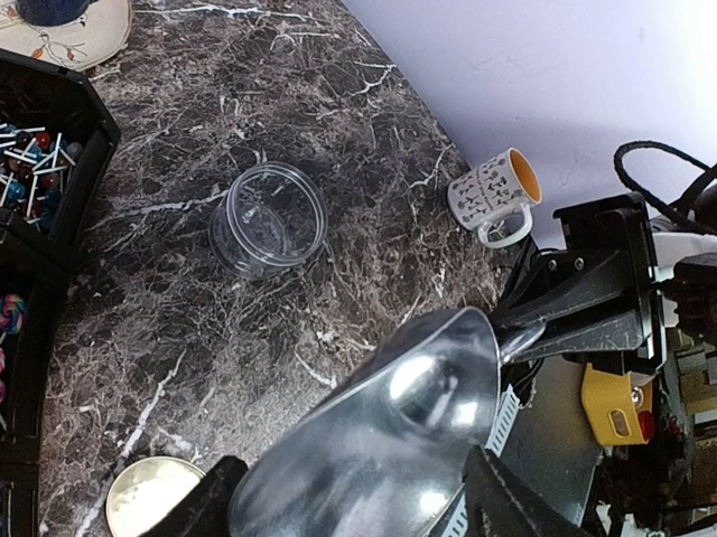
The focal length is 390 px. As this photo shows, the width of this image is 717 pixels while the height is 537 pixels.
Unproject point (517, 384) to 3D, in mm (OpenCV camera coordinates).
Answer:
(252, 171, 523)

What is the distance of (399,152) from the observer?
1.709 ft

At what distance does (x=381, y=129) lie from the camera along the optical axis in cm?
51.4

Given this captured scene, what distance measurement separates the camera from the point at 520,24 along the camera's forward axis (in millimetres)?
519

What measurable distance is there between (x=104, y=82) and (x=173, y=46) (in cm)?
9.7

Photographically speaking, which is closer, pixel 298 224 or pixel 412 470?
pixel 412 470

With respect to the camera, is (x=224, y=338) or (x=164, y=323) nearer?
(x=164, y=323)

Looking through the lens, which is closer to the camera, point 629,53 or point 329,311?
point 329,311

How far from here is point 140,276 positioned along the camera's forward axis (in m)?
0.262

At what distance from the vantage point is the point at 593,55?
0.478 metres

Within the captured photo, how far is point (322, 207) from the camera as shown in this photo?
1.048 feet

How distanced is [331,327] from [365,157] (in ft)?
0.753

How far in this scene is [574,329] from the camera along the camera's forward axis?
16.0 cm

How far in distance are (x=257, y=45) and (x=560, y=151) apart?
1.760ft

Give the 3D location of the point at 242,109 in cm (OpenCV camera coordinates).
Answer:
(-11.3, -17.0, 37.2)

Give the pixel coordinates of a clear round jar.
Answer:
(269,218)

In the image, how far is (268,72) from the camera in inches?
16.25

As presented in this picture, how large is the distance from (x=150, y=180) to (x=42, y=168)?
0.095 meters
